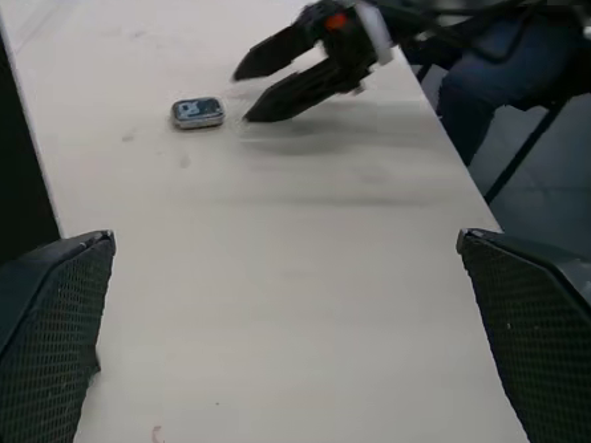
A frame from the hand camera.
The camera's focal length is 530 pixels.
> Looking at this photo, is the point at (23, 425) or the point at (288, 252) farther from where the picture was taken?
The point at (288, 252)
> Give the depth of the point at (341, 292) relative to the camera.
291 millimetres
> Measure the point at (20, 295) to the point at (574, 348), straight line.
74 millimetres
> Is the gap between the camera and the point at (51, 431) smaller than 40 millimetres? (yes/no)
No
> What's the depth of the point at (20, 295) in this frame?
67 millimetres
> How far is the point at (152, 175) from where the picture was taken?
362 millimetres
> please estimate depth for the point at (574, 348)
73 millimetres
